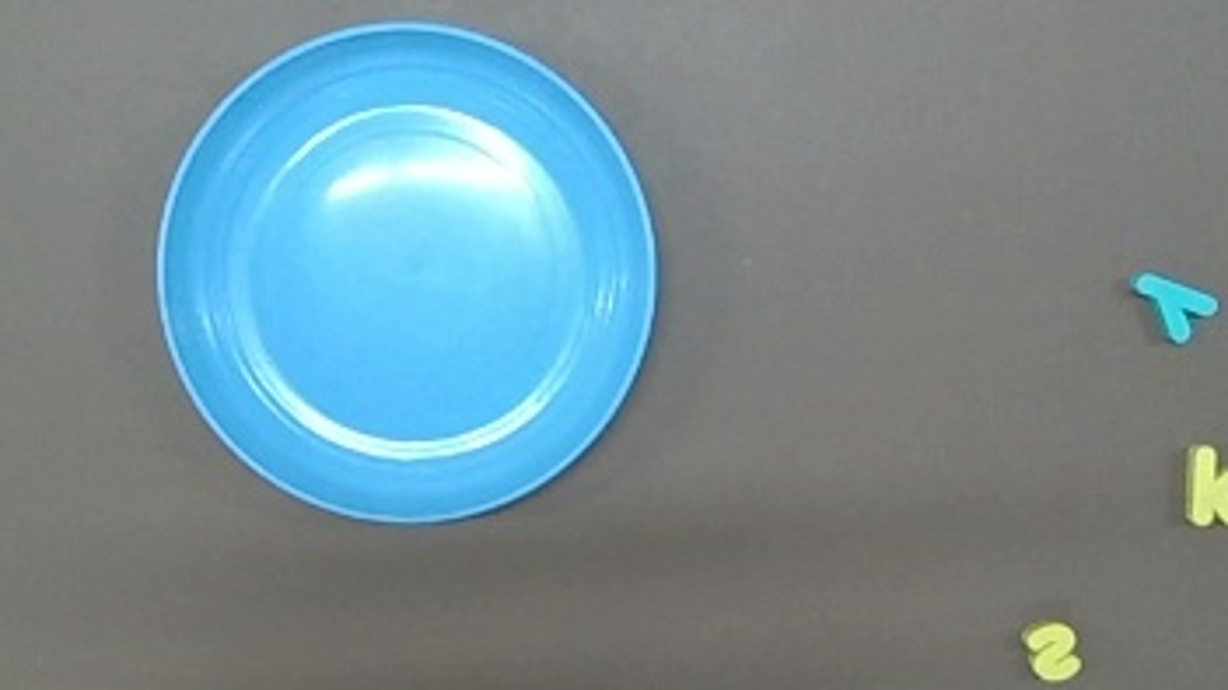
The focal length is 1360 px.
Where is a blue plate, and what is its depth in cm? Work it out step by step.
Position in the image: (407, 229)
Edges: (231, 97), (583, 448)
Size in pixels = sqrt((583 - 231)**2 + (448 - 97)**2) = 497 px
Actual size ~ 19.8 cm
Depth = focal length * actual size / size in pixels = 1360 * 19.8 / 497 = 54.2 cm
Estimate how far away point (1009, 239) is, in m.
0.558
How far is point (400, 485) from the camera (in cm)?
55.7
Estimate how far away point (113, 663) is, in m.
0.577
